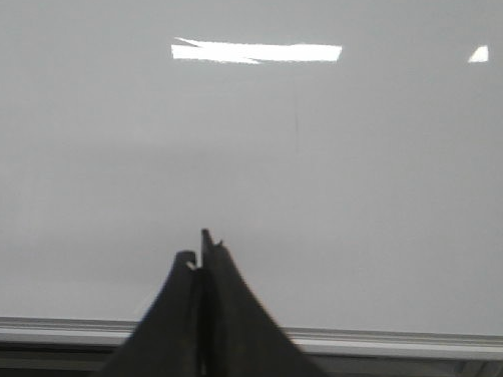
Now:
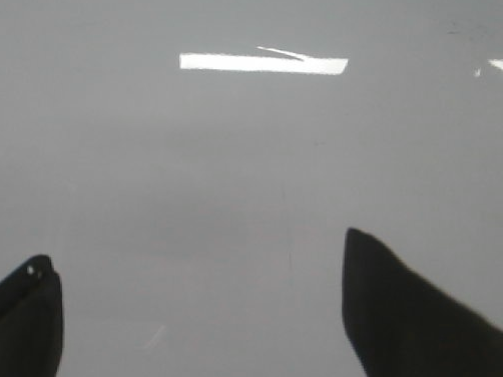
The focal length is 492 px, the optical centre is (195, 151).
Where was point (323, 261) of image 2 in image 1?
[334, 123]
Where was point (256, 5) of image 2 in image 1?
out of view
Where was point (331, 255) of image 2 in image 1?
[344, 116]
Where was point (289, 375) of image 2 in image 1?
[295, 262]
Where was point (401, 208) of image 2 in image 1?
[426, 56]
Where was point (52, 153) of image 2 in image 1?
out of view
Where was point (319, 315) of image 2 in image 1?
[330, 189]
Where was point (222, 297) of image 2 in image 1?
[218, 169]
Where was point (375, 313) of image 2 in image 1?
on the gripper
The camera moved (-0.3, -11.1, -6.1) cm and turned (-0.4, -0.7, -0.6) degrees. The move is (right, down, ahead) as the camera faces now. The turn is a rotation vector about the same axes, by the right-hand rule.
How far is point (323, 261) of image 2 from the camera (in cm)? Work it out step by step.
Same point in image 1: (334, 123)
Lens distortion: small
Corrected for the turn = (334, 123) rotated by (0.4, 0.7, 0.6) degrees = (341, 121)
Shift in y = 121 − 261 = -140 px
Pixels from centre = 121 − 151 = -30 px
Depth = (focal length × move down − pixels from centre × move ahead) ÷ shift = (492 × (-11.1) − (-30) × (-6.1)) ÷ (-140) = (-5461.2 − 183) ÷ (-140) = -5644.2 ÷ (-140) = 40.3 cm
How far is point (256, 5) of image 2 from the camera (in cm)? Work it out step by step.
Same point in image 1: out of view, so can't triangulate
Estimated depth ≈ 38.7 cm
